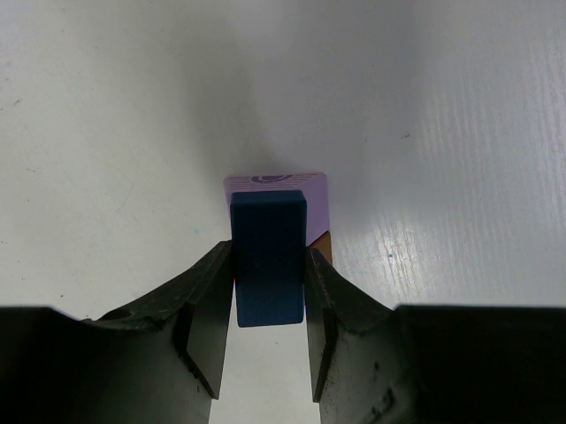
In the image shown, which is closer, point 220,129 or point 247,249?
point 247,249

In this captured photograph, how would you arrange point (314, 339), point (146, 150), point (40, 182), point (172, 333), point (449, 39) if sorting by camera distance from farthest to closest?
point (40, 182) > point (146, 150) > point (449, 39) > point (314, 339) > point (172, 333)

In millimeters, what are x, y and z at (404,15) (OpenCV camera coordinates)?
(49, -80, 137)

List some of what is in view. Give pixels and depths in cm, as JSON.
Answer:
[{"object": "blue block", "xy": [268, 256], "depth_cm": 13.9}]

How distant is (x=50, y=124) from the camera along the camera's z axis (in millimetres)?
188

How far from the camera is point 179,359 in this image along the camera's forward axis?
72 millimetres

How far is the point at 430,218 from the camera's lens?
0.542 ft

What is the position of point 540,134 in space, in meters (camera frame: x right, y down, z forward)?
(0.107, -0.034, 0.143)

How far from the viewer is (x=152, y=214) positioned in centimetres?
19.6

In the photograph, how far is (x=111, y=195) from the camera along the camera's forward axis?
0.647ft

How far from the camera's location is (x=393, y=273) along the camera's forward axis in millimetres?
180

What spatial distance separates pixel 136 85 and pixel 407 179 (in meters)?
0.14

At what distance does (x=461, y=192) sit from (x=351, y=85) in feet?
0.23

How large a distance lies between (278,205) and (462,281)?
0.353 feet

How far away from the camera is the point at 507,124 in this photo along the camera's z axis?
14.4 centimetres

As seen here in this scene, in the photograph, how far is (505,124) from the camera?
0.473ft

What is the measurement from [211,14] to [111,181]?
0.10 metres

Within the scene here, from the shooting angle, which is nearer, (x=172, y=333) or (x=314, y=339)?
(x=172, y=333)
